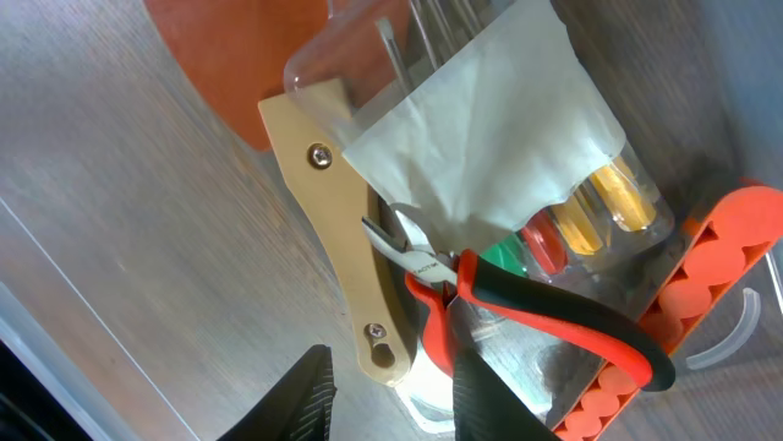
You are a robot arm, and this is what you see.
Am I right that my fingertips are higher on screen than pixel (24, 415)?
yes
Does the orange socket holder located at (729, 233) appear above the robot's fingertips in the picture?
yes
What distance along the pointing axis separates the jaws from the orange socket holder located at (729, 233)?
3.1 cm
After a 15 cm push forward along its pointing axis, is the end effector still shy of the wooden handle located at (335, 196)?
no
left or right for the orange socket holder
right
